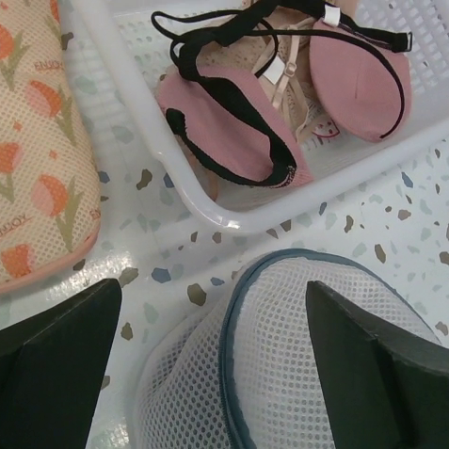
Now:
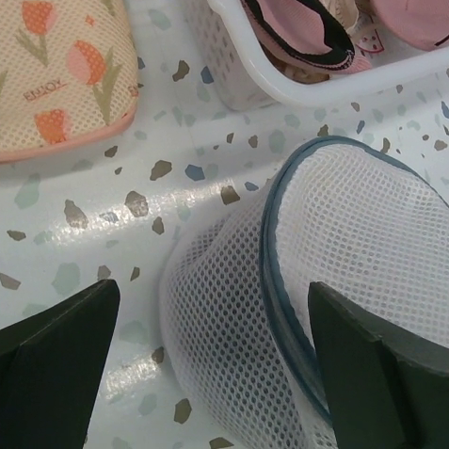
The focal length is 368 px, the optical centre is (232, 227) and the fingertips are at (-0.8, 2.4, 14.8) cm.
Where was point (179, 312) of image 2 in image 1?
[152, 439]
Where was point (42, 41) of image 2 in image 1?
[9, 180]
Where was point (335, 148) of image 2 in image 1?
[283, 263]
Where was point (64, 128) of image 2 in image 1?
[28, 261]
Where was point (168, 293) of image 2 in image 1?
[140, 417]
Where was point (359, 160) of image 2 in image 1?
[304, 270]
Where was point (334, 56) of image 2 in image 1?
[276, 175]
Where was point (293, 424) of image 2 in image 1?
out of view
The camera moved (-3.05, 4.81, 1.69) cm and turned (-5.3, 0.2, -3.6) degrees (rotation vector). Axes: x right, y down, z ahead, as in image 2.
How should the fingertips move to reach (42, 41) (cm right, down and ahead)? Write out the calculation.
Same point in image 1: (9, 180)
Lens distortion: small
With the camera's turn undone = (9, 180) rotated by (5.3, -0.2, 3.6) degrees = (8, 130)
Shift in y = 130 - 41 = 89 px
Pixels from centre = 130 - 227 = -97 px
Depth = (focal length * move down - pixels from centre * move ahead) / shift = (368 * 4.81 - (-97) * 1.69) / 89 = (1770.08 - (-163.93)) / 89 = 1934.01 / 89 = 21.7 cm
Right of the camera ≈ -11.4 cm
Down from the camera ≈ -11.1 cm
Offset = (right, down, depth) - fingertips = (-11.4, -11.1, 21.7) - (-0.8, 2.4, 14.8) = (-10.6, -13.5, 6.9) cm
Between the fingers? no
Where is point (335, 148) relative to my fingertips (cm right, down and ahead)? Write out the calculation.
Same point in image 1: (283, 263)
Lens distortion: small
With the camera's turn undone = (283, 263) rotated by (5.3, -0.2, 3.6) degrees = (280, 232)
Shift in y = 232 - 148 = 84 px
Pixels from centre = 232 - 227 = 5 px
Depth = (focal length * move down - pixels from centre * move ahead) / shift = (368 * 4.81 - 5 * 1.69) / 84 = (1770.08 - 8.45) / 84 = 1761.63 / 84 = 21.0 cm
Right of the camera = (x - centre x) * depth / focal length = (335 - 232) * 21.0 / 368 = 5.9 cm
Down from the camera = (y - centre y) * depth / focal length = (148 - 227) * 21.0 / 368 = -4.5 cm
Offset = (right, down, depth) - fingertips = (5.9, -4.5, 21.0) - (-0.8, 2.4, 14.8) = (6.7, -6.9, 6.2) cm
Between the fingers? no
